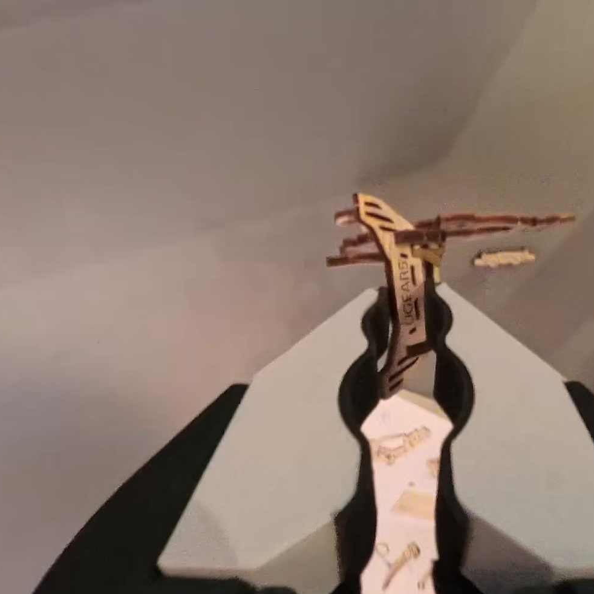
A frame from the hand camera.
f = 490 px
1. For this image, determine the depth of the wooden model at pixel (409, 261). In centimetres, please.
13.4
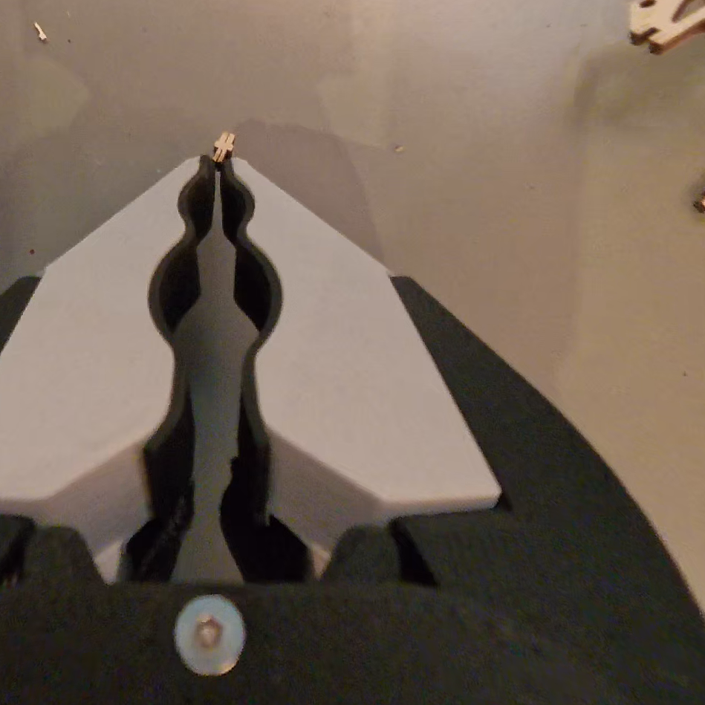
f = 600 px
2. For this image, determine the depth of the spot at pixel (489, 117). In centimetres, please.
16.1
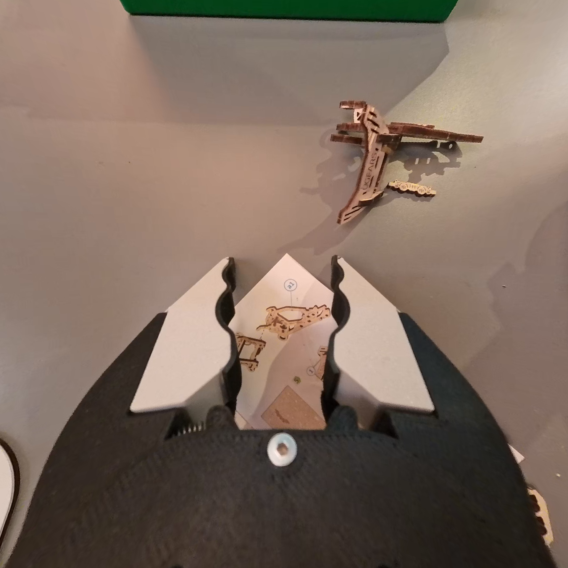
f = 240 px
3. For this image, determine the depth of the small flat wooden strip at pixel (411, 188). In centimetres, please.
16.3
